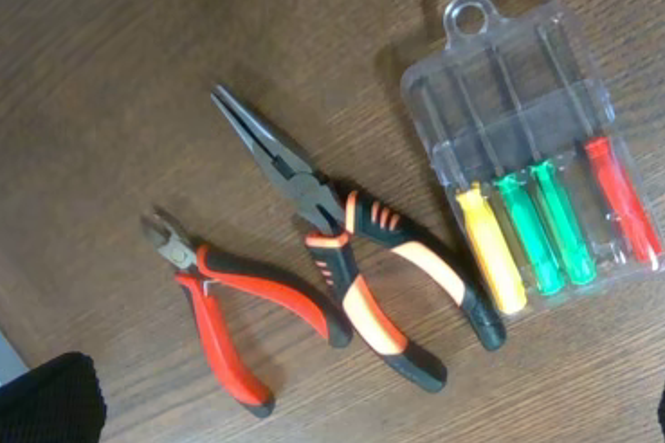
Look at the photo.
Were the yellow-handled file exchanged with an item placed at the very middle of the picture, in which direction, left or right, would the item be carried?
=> right
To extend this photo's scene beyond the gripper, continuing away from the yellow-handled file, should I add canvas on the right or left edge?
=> left
